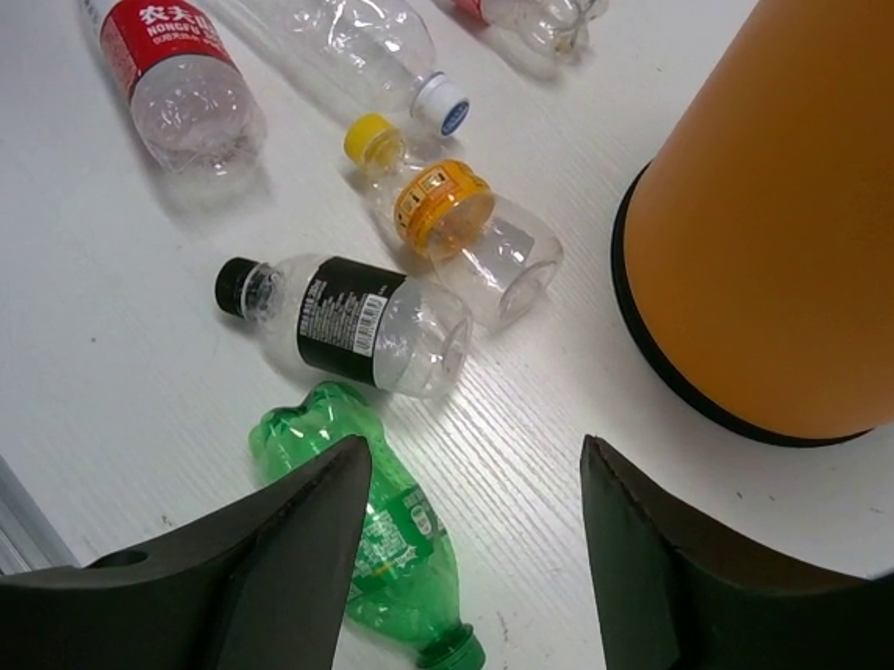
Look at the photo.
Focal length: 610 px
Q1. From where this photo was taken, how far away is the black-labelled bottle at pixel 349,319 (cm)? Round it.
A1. 30 centimeters.

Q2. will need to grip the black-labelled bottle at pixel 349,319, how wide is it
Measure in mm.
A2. 56 millimeters.

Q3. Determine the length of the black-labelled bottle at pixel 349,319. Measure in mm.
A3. 137 millimeters.

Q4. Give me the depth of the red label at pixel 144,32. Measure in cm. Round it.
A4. 32 centimeters.

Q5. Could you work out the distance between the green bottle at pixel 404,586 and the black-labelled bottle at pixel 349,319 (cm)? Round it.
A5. 13 centimeters.

